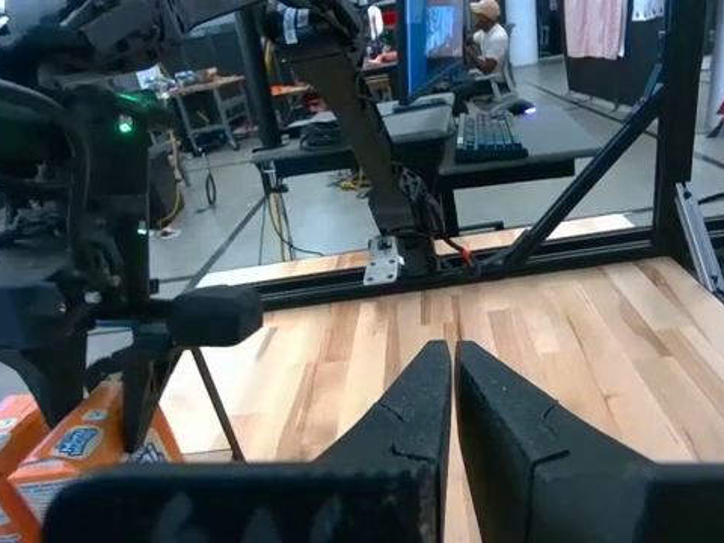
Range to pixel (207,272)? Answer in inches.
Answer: 128.3 in, roughly.
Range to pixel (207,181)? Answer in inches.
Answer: 201.7 in, roughly.
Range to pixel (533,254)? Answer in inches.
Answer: 27.7 in, roughly.
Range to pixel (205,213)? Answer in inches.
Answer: 175.3 in, roughly.
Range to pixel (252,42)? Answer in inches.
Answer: 43.3 in, roughly.
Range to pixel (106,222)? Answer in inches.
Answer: 11.1 in, roughly.
